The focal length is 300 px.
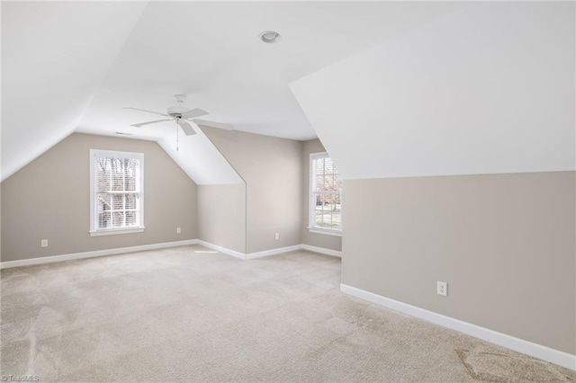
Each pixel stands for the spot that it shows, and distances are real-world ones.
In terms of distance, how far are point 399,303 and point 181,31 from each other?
10.3 feet

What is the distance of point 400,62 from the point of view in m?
2.20

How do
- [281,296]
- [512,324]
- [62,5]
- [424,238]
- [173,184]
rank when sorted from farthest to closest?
[173,184], [281,296], [424,238], [512,324], [62,5]

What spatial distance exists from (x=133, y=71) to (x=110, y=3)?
53.7 inches

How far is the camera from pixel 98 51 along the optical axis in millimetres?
2025

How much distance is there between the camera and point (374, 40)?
211 centimetres

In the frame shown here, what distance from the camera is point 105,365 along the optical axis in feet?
7.22

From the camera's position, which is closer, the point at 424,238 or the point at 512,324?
the point at 512,324

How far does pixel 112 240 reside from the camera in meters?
5.82

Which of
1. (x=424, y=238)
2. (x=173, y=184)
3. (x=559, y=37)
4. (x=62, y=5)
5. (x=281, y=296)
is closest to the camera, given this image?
(x=62, y=5)

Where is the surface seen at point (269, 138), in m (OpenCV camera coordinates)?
(-0.35, -1.00, 5.73)

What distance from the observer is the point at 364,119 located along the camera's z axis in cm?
281

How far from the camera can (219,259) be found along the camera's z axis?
17.8 ft

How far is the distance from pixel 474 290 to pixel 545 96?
1.63 m

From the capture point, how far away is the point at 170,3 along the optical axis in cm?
170

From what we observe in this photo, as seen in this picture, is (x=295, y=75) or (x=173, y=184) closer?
(x=295, y=75)

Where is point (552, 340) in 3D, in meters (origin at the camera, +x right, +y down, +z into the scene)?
(1.97, 1.11, 2.25)

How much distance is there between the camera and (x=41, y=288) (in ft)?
12.5

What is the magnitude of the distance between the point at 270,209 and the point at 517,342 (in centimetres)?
409

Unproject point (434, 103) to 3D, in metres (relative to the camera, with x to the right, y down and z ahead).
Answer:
(1.14, -0.68, 2.35)

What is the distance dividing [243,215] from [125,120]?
2.40 m

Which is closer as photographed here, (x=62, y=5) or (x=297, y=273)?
(x=62, y=5)

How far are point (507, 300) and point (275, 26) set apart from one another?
2.75 meters
